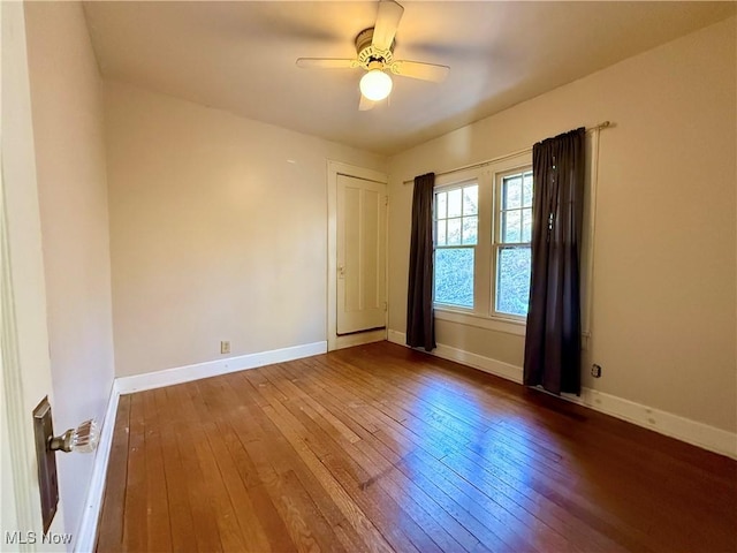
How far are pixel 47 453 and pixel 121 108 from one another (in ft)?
9.96

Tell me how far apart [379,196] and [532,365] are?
2756mm

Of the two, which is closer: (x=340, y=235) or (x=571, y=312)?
(x=571, y=312)

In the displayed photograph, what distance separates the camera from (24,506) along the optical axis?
39 centimetres

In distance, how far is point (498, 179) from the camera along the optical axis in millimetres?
3072

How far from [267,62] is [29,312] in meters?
2.43

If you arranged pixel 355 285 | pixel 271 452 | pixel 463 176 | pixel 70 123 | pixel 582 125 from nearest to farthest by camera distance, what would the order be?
pixel 70 123
pixel 271 452
pixel 582 125
pixel 463 176
pixel 355 285

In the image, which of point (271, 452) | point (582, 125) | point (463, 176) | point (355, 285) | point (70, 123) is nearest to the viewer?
point (70, 123)

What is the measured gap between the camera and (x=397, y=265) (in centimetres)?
424

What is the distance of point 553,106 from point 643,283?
5.20 feet

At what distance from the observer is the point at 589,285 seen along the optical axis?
2447mm

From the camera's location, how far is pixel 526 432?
2102 mm

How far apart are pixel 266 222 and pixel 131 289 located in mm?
1335

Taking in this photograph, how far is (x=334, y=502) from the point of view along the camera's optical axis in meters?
1.49

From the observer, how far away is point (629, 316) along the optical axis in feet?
7.43

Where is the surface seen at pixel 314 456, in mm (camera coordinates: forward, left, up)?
(1836, 314, -1057)

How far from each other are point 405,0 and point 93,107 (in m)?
2.04

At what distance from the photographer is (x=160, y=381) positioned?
2.77 m

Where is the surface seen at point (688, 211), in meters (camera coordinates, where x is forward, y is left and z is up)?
(2.00, -2.04, 0.42)

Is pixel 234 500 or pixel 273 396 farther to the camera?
pixel 273 396

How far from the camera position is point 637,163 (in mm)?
2195

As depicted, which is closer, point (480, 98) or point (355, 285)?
point (480, 98)

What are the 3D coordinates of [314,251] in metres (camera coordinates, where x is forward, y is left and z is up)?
(3.72, 0.64, 0.29)
